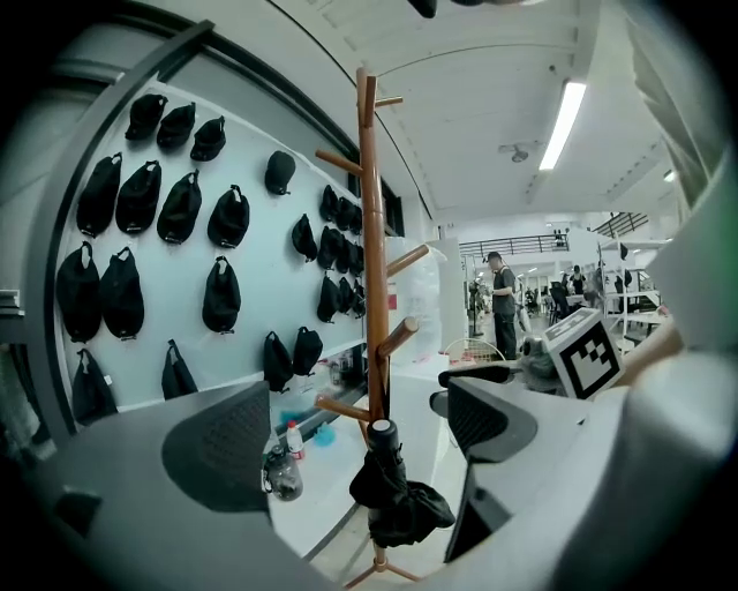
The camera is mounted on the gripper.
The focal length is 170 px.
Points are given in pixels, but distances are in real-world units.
The spot at pixel [408, 299] to the spot at pixel [474, 239], how far?
754.2 cm
How far is the spot at pixel [474, 239] from where the picture was taken?
633.2 cm
Need depth of the spot at pixel [351, 140] from the camera.
127.1 cm
Give me the depth of the spot at pixel [518, 253].
569.7 cm
From the camera's point of view, is the spot at pixel [377, 416] or the spot at pixel [408, 299] farther away?
the spot at pixel [408, 299]
distance camera the spot at pixel [284, 404]
87.6 cm
Estimate the real-world distance between the spot at pixel [351, 140] and the spot at pixel [284, 404].
214.5 cm
Let me know the depth of the spot at pixel [341, 309].
113.1 cm
